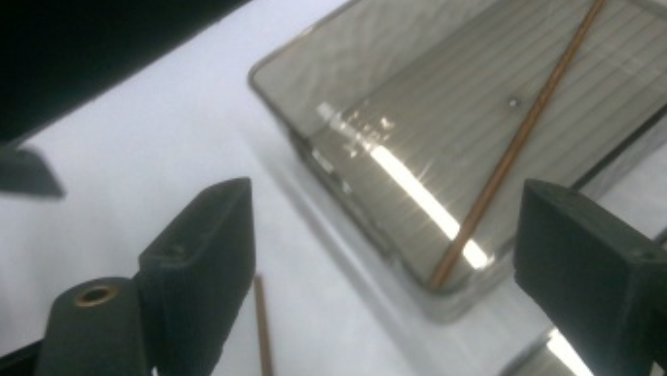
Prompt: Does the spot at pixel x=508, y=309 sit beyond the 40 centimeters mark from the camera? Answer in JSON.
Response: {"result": false}

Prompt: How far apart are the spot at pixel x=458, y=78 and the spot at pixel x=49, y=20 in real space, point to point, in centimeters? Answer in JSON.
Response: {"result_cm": 32.7}

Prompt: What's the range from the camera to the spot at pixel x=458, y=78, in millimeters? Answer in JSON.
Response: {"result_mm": 282}

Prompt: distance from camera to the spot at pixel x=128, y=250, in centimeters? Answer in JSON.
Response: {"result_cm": 28.3}

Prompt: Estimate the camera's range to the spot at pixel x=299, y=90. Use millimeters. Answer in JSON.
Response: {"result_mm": 253}

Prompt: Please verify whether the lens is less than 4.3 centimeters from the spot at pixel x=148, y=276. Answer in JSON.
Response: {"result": false}

